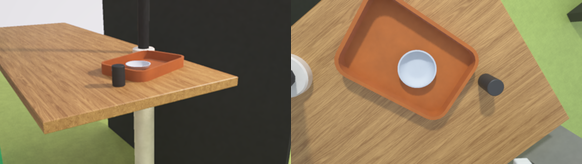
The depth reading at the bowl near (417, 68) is 15.6 inches.
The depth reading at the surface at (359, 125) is 16.6 inches.
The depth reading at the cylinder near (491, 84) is 14.7 inches.
